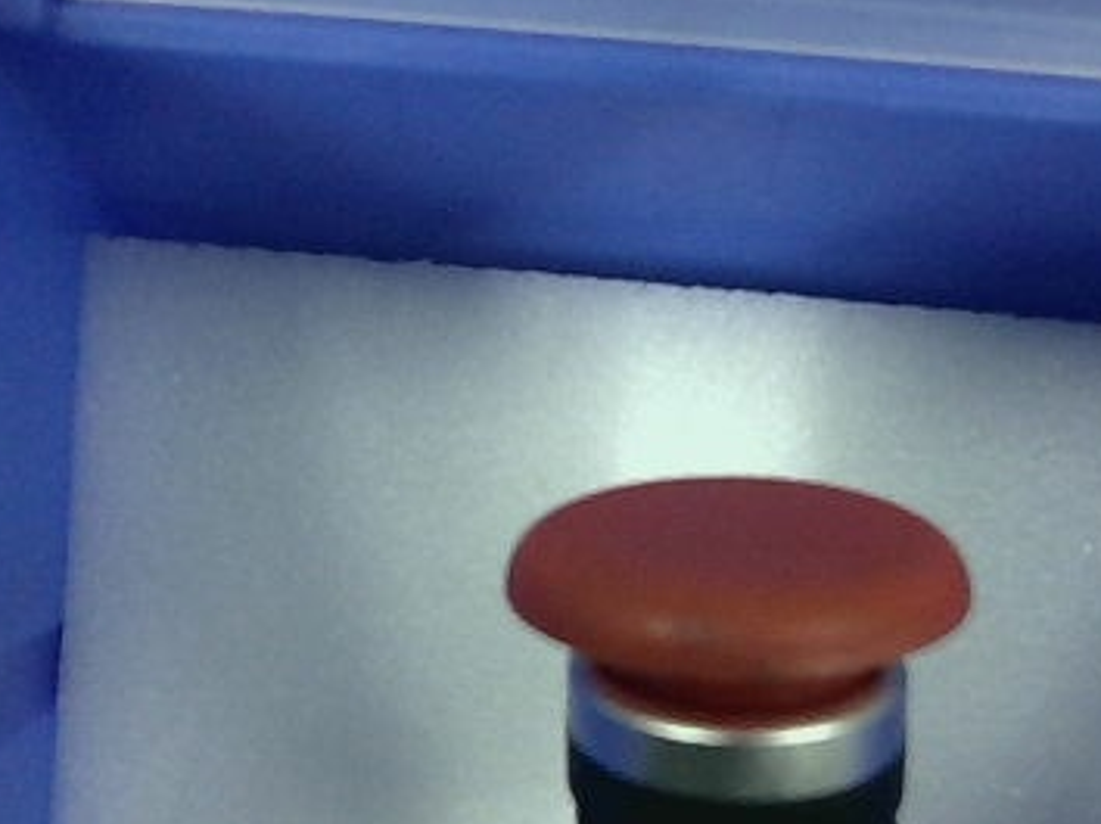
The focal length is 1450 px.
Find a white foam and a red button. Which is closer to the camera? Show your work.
White foam: pixel (309, 713), depth ~ 19.7 cm
Red button: pixel (738, 598), depth ~ 12.6 cm
Comparison: 12.6 < 19.7
Answer: red button
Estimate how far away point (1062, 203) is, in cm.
17.1
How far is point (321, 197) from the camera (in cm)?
18.1
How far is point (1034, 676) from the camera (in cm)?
19.6
